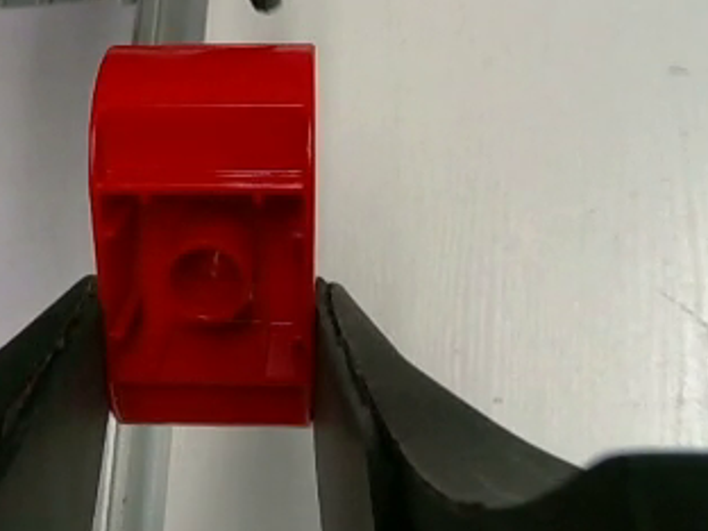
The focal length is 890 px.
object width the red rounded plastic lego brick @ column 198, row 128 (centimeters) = 3
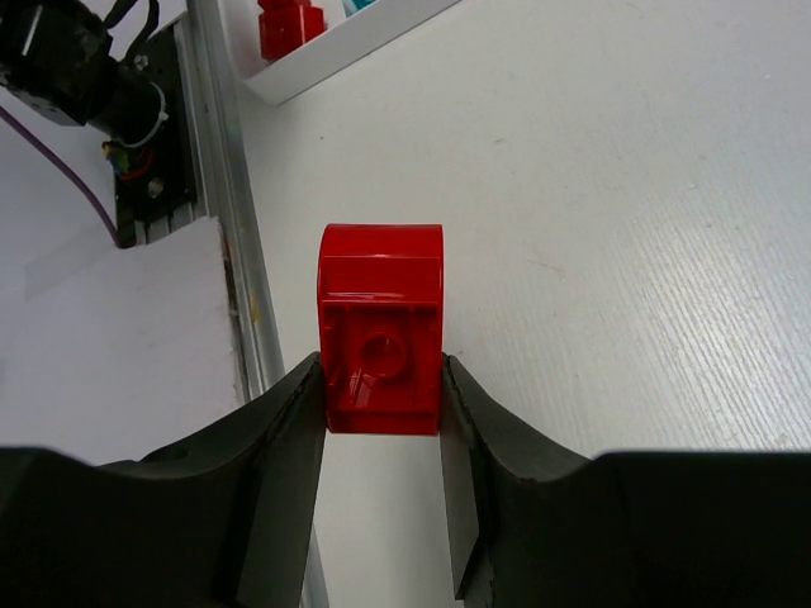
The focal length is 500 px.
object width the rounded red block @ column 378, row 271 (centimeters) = 3
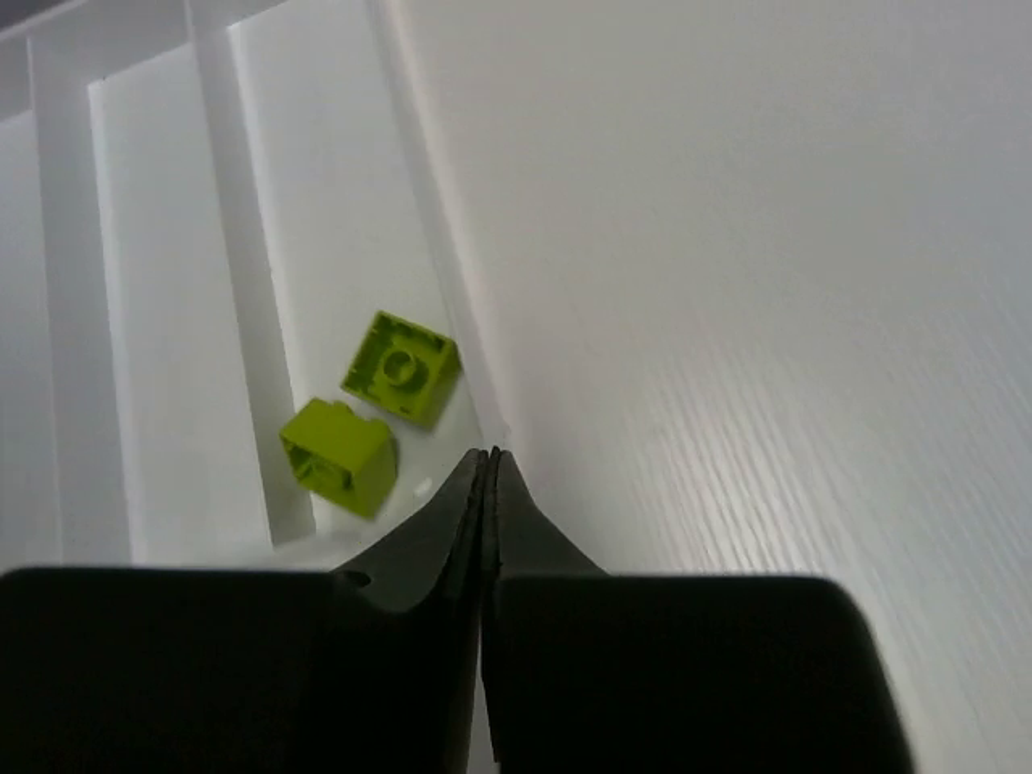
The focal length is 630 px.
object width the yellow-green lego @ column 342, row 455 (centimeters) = 4
